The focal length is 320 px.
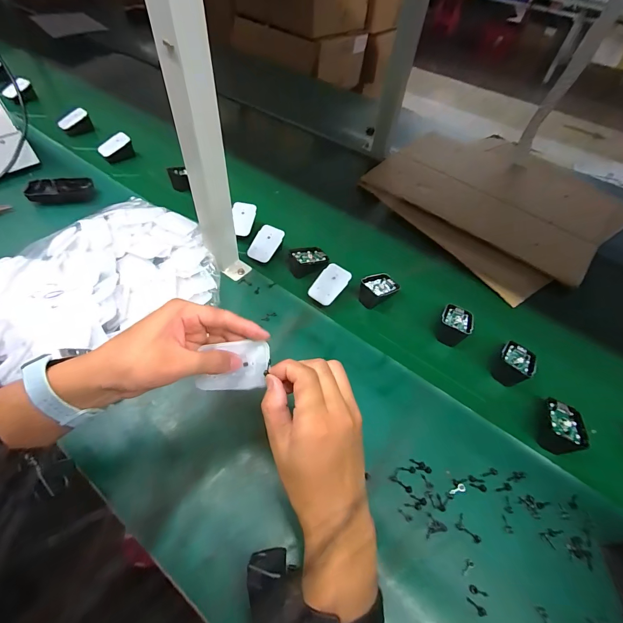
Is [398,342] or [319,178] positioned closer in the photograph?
[398,342]

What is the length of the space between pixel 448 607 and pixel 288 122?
1.100 metres

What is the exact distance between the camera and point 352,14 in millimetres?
1525

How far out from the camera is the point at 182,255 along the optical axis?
0.544 m

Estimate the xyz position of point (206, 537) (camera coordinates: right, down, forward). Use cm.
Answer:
(-10.9, 23.3, 33.4)

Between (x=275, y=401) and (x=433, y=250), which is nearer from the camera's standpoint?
(x=275, y=401)

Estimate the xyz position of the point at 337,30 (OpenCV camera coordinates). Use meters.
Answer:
(0.110, -1.187, 1.369)

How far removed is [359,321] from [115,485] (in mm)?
384

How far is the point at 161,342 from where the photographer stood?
27.5 cm

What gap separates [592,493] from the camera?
0.375 metres

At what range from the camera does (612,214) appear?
0.729m

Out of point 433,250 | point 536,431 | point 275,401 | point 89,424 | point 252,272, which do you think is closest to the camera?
point 275,401

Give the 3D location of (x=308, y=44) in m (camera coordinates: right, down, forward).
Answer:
(-0.013, -1.174, 1.425)

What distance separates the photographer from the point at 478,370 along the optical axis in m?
0.483

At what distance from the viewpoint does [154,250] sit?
0.544m

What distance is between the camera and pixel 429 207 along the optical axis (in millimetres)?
698

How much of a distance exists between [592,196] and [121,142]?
3.636ft

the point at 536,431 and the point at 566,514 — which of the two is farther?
the point at 536,431

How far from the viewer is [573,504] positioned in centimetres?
36.7

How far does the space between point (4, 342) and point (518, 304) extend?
0.766 meters

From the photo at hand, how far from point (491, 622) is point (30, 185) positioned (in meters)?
0.952

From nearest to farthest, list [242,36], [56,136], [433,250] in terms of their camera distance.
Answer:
[433,250], [56,136], [242,36]

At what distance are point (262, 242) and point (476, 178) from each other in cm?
56.0
